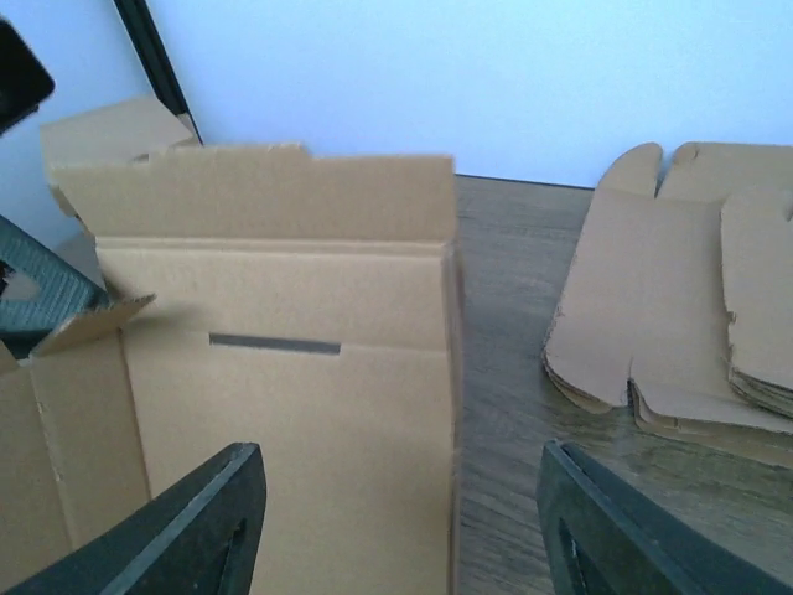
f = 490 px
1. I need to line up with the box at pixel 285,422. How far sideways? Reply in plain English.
The horizontal offset in the image from the tool tip to the box at pixel 285,422 is 0.042m to the left.
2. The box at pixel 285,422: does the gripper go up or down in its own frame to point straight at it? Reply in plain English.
For pointing at the box at pixel 285,422, the required vertical shift in the tool frame is down.
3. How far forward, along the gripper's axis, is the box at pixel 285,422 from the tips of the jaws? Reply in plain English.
Depth-wise, along the approach, the box at pixel 285,422 lies in front of the fingers by 0.068m.
